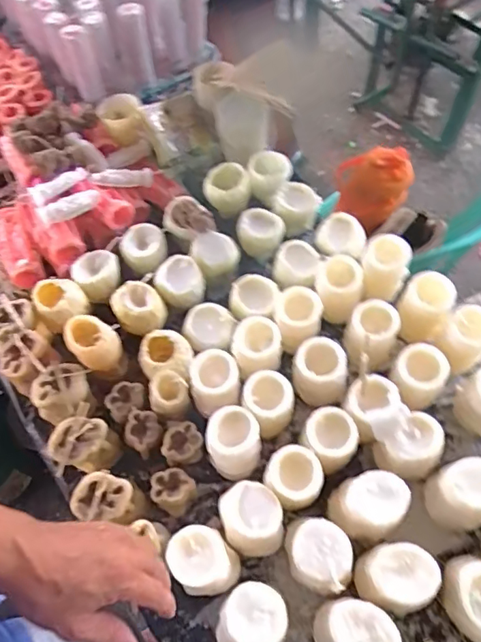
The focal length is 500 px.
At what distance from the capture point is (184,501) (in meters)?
0.62

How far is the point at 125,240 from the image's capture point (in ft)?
2.52

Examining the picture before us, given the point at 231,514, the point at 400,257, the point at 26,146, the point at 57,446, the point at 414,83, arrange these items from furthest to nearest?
1. the point at 414,83
2. the point at 26,146
3. the point at 400,257
4. the point at 57,446
5. the point at 231,514

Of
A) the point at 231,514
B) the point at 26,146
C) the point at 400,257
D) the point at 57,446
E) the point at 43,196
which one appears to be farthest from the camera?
the point at 26,146

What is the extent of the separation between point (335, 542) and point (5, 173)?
813mm

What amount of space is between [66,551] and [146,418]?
0.27m

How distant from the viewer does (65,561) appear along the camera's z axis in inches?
15.11

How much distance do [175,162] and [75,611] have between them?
707 mm

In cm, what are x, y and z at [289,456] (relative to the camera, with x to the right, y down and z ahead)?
(5.7, 15.8, 58.6)

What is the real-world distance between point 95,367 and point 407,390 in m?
0.41

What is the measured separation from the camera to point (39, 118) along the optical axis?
0.84m

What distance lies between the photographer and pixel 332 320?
0.75m

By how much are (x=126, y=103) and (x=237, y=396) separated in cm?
53.7

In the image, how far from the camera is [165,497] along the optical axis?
0.61 m

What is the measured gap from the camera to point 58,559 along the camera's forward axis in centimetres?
38.3

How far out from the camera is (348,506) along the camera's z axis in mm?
558

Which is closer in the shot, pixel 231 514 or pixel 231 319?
pixel 231 514

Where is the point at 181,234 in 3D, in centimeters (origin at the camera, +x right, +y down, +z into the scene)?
(-9.2, -13.5, 78.8)

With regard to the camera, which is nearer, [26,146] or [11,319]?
[11,319]

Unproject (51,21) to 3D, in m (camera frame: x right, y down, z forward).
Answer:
(-0.333, -0.527, 0.884)

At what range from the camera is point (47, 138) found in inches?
33.66

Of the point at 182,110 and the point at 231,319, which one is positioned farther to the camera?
the point at 182,110

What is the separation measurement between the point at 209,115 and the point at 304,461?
0.65m
